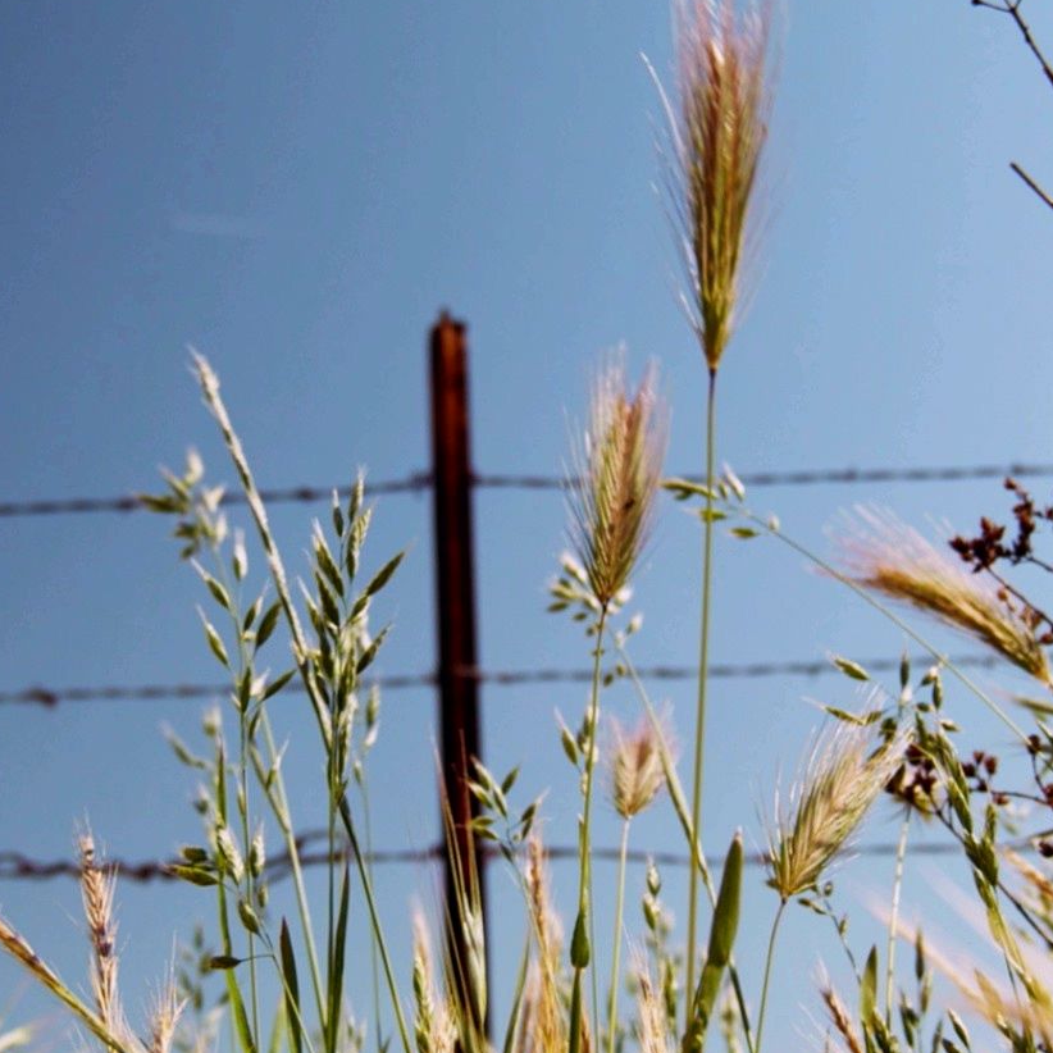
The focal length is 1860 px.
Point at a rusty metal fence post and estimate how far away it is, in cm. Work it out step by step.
Pixel: (455, 660)
Edge pixels: (446, 310), (481, 1030)
Span in pixels = √((481 - 446)² + (1030 - 310)²) = 721 px
True span ≈ 105.0 cm
Distance = focal length · true span / span in pixels = 1860 · 105.0 / 721 = 270.9 cm
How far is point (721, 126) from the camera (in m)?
1.212
